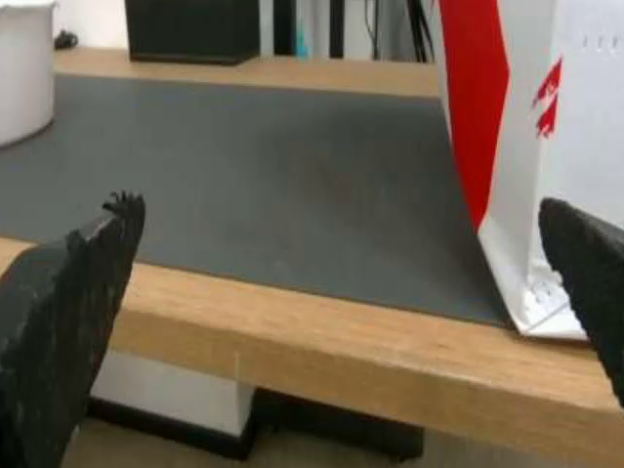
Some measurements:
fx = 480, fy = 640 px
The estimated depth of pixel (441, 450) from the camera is 1280 mm.
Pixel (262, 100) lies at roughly 572 mm from the camera.
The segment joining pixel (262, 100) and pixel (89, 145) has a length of 206 mm.
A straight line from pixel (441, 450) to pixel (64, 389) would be 1323 mm long.
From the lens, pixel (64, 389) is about 86 mm away.
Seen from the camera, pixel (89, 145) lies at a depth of 446 mm.
